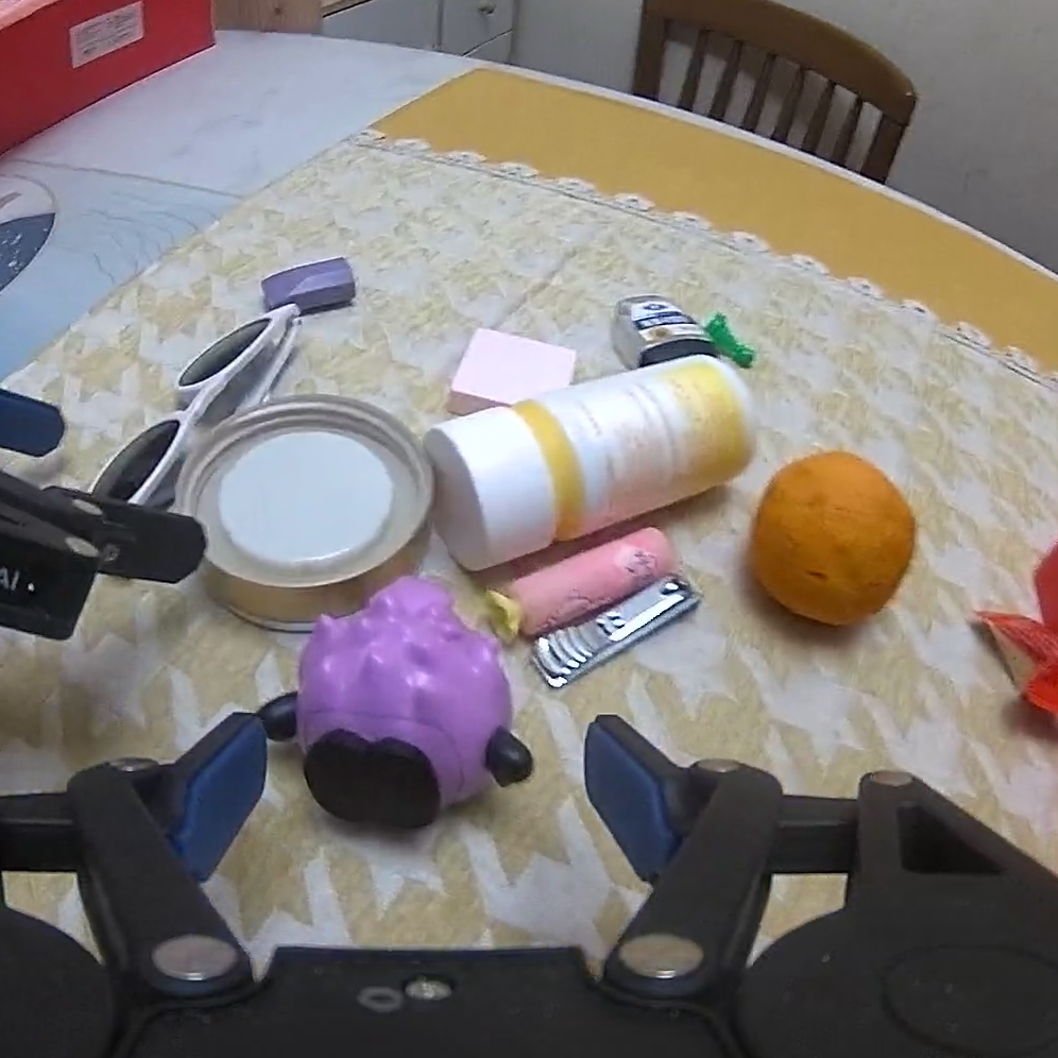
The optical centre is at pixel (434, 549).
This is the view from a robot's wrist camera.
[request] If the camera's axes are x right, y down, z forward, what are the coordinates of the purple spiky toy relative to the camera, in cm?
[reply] (-0.7, 3.6, 16.7)
